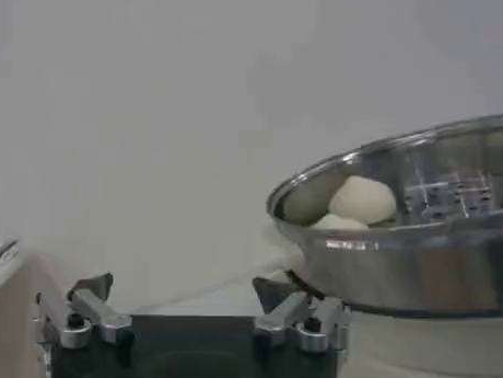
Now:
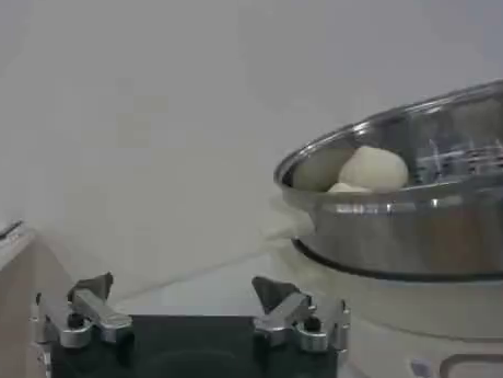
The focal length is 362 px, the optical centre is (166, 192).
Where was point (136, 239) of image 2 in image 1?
[130, 260]
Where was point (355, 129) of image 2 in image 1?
[345, 159]
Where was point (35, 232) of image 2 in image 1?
[31, 251]
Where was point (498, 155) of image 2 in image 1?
[481, 187]
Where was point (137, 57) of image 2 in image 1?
[134, 82]
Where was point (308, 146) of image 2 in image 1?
[300, 175]
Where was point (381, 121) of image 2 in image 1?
[369, 151]
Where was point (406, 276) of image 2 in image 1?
[392, 311]
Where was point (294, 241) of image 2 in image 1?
[286, 272]
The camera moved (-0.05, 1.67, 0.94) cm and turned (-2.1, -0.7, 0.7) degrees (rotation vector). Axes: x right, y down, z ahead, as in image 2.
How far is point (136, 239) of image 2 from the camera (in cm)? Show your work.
Same point in image 1: (130, 260)
Lens distortion: small
Corrected for the turn = (130, 260) rotated by (2.1, 0.7, -0.7) degrees = (135, 247)
Disparity in y = 247 - 239 = 8 px, too small to triangulate
Estimated depth ≈ 75.0 cm
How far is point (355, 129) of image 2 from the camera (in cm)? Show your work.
Same point in image 1: (345, 159)
Lens distortion: small
Corrected for the turn = (345, 159) rotated by (2.1, 0.7, -0.7) degrees = (351, 143)
Disparity in y = 143 - 129 = 14 px
Pixels from centre = 143 - 192 = -49 px
Depth = (focal length × move down - pixels from centre × move ahead) / disparity = (362 × 1.67 - (-49) × 0.94) / 14 = (604.54 - (-46.06)) / 14 = 650.6 / 14 = 46.5 cm
